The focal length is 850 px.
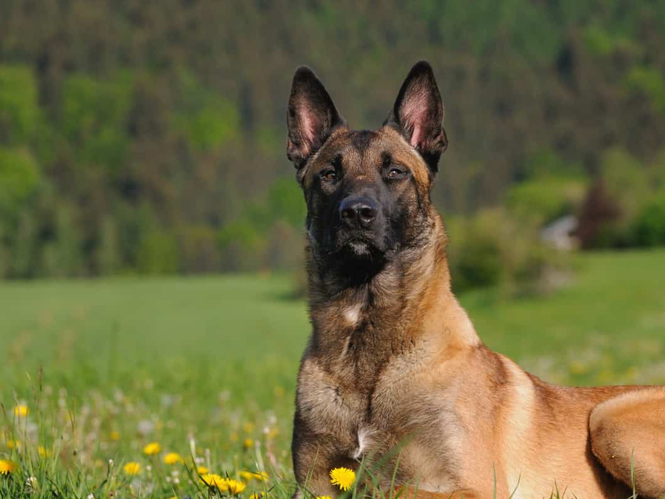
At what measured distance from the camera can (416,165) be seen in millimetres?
4740

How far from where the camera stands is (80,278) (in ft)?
196

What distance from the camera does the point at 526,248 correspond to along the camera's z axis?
36.4 m

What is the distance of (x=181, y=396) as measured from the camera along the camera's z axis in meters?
8.73

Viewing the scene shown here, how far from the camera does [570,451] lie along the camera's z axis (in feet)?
14.2

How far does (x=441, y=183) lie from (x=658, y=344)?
6026 centimetres

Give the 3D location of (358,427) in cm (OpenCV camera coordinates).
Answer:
(12, 84, 401)

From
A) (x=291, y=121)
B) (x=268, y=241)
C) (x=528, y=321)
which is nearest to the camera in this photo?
(x=291, y=121)

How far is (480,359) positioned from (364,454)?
0.79 m

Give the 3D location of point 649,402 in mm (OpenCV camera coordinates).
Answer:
(1643, 796, 4327)

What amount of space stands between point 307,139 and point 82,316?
61.7 feet

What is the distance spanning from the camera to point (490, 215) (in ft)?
125

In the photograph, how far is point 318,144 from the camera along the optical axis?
16.4 feet

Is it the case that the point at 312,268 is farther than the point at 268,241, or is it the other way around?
the point at 268,241

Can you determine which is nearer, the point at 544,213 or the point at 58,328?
the point at 58,328

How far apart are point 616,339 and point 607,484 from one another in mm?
18377

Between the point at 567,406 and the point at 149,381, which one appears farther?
the point at 149,381

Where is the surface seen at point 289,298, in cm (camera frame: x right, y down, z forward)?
(-199, 230, 4038)

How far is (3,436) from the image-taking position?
5.51 m

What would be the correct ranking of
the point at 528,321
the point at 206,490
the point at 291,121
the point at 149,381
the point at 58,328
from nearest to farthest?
1. the point at 206,490
2. the point at 291,121
3. the point at 149,381
4. the point at 58,328
5. the point at 528,321

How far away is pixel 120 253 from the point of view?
213 feet

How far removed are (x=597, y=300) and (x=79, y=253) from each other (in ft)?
136

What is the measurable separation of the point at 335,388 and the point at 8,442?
2.05 m
